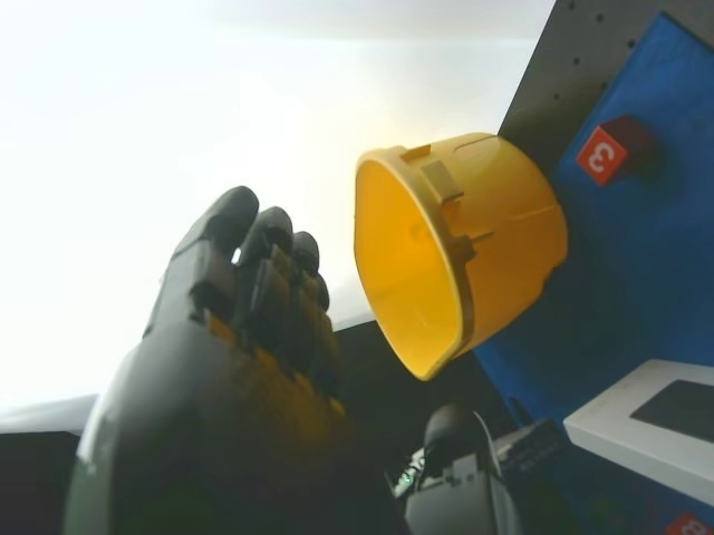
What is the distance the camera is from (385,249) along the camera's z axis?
19.55 inches

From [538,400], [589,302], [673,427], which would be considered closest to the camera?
[673,427]

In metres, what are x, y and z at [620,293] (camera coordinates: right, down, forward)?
(0.205, -0.008, 0.302)

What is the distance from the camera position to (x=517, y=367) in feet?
1.66

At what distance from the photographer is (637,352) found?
0.31 metres

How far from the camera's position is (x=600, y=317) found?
1.087 ft

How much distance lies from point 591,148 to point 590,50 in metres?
0.07

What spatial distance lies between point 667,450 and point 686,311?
10.6 cm

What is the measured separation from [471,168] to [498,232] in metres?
0.05

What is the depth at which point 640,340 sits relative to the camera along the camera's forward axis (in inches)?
11.75

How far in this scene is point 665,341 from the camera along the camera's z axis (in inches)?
10.95

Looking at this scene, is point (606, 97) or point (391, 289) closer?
point (606, 97)

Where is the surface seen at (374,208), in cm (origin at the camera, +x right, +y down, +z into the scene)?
(1.1, -10.6, 43.7)

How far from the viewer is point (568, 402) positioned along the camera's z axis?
0.42m

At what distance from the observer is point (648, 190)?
249 mm

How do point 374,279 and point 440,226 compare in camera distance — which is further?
point 374,279

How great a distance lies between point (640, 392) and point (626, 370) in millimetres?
72

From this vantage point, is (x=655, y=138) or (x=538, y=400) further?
(x=538, y=400)

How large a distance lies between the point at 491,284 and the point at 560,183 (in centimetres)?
11.6

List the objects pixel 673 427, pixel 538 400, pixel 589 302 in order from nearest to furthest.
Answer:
pixel 673 427 < pixel 589 302 < pixel 538 400

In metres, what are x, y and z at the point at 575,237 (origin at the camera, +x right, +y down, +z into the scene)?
(0.179, -0.056, 0.324)

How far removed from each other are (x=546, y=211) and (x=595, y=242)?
0.05 meters

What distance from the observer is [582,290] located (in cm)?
34.0
